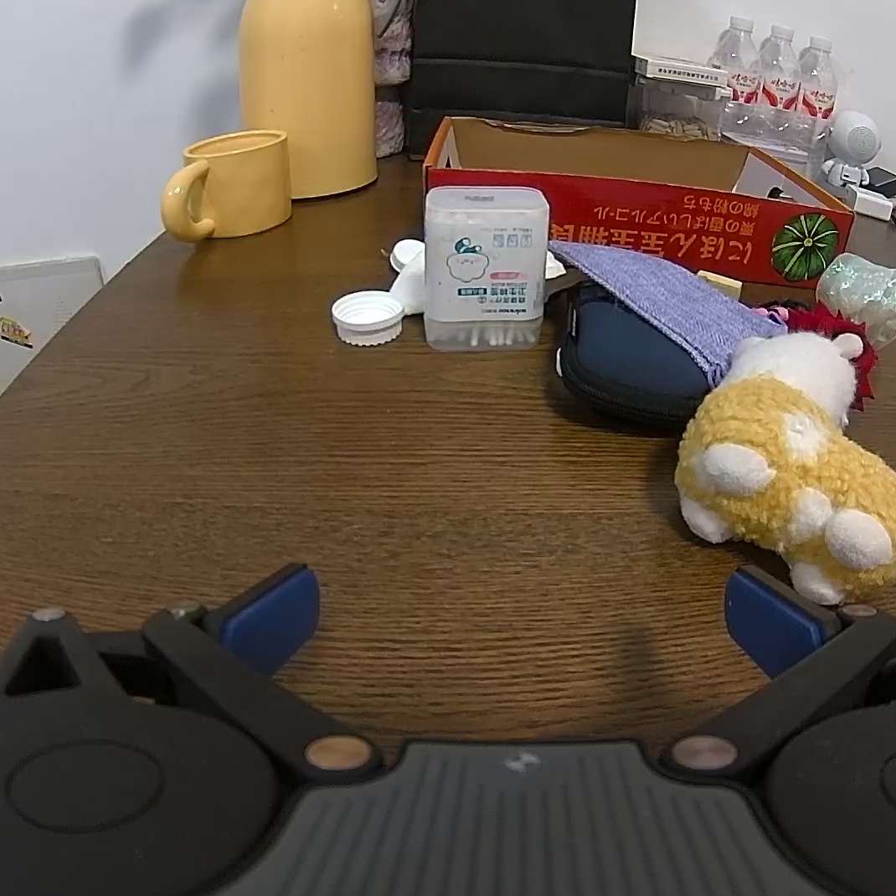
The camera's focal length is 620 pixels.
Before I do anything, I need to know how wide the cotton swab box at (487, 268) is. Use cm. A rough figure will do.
Around 6cm, I'd say.

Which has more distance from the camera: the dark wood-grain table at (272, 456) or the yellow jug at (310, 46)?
It's the yellow jug.

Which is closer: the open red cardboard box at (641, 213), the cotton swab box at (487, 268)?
Going with the cotton swab box.

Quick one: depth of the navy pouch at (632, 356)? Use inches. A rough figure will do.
Roughly 11in.

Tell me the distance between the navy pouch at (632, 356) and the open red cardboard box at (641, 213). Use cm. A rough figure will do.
Close to 18cm.

